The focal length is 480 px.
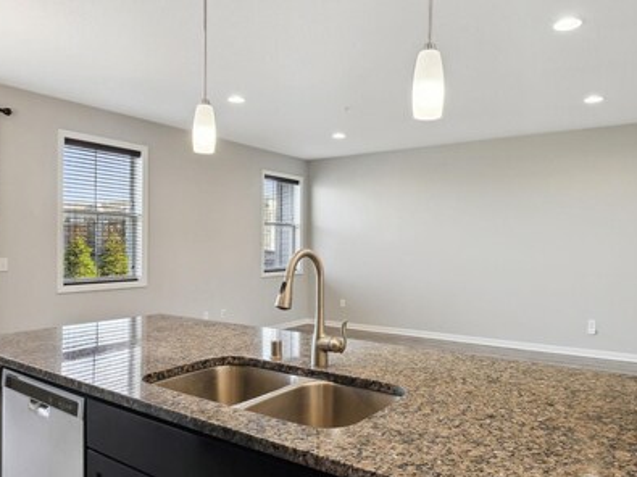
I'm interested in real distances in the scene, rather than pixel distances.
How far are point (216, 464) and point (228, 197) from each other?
5.47m

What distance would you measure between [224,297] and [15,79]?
3345 millimetres

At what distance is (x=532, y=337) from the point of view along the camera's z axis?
5841 millimetres

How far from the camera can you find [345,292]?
24.2 feet

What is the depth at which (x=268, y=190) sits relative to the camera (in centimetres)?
725

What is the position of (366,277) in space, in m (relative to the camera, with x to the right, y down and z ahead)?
(0.73, 0.59, 7.18)

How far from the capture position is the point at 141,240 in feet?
17.7

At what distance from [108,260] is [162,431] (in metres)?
4.32

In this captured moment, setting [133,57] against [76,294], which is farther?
[76,294]

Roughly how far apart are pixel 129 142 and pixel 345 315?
3.89 meters

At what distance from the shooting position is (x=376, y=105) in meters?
4.75

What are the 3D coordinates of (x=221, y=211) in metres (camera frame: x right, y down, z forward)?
(-1.25, -0.35, 6.36)

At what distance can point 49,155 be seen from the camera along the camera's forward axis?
465cm

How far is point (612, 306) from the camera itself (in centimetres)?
537

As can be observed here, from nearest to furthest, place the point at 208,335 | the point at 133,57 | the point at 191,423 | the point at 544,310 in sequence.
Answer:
1. the point at 191,423
2. the point at 208,335
3. the point at 133,57
4. the point at 544,310

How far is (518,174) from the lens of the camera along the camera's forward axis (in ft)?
19.6

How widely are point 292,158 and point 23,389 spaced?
6.11 metres

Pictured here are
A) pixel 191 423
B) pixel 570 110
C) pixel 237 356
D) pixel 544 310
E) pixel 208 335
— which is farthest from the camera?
pixel 544 310

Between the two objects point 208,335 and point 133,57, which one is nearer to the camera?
point 208,335

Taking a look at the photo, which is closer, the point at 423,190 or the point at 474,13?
the point at 474,13

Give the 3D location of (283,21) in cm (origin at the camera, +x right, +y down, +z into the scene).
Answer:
(-22, -135, 302)

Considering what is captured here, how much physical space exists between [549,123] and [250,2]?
388cm

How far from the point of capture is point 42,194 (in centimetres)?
460
